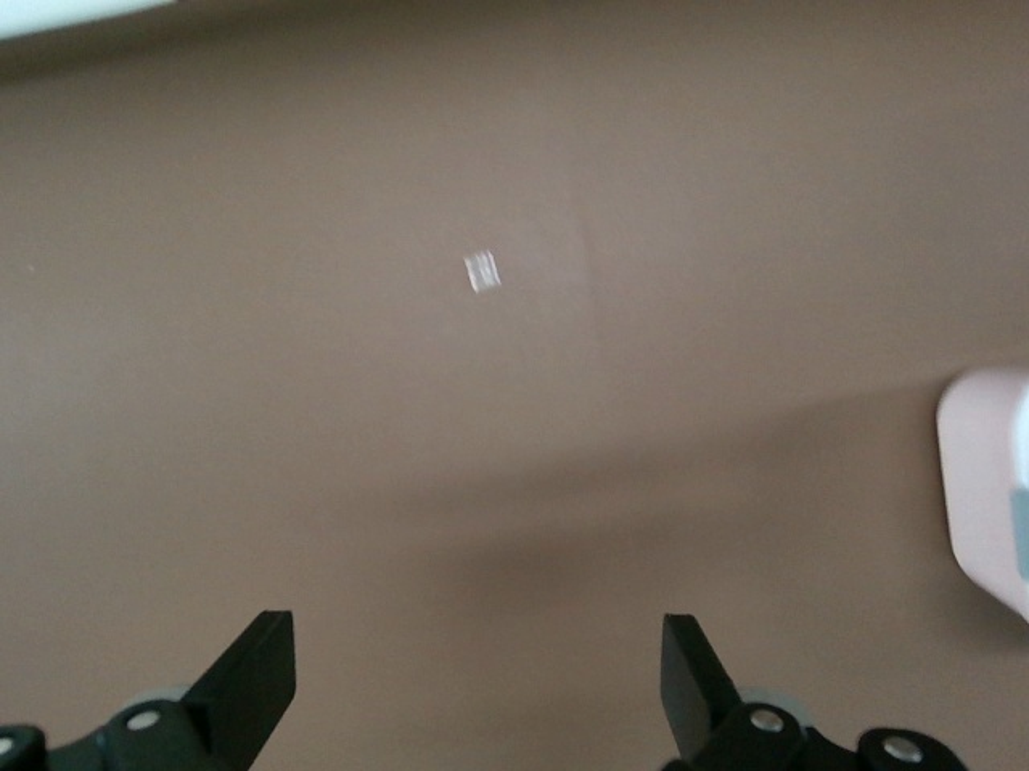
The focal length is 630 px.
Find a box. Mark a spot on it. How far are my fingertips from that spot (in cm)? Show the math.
Where the fingertips would meet: at (480, 627), depth ≈ 16.4 cm
Box: at (984, 484), depth ≈ 44.0 cm
Forward = object depth − fingertip depth = 44.0 − 16.4 = 27.6 cm
Right of the fingertips ≈ 34.2 cm
Down from the fingertips ≈ 0.3 cm
Distance = √(forward² + right² + down²) = √(27.6² + 34.2² + 0.3²) = 43.9 cm
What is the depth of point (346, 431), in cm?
50.2
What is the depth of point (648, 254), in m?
0.47
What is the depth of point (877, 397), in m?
0.48
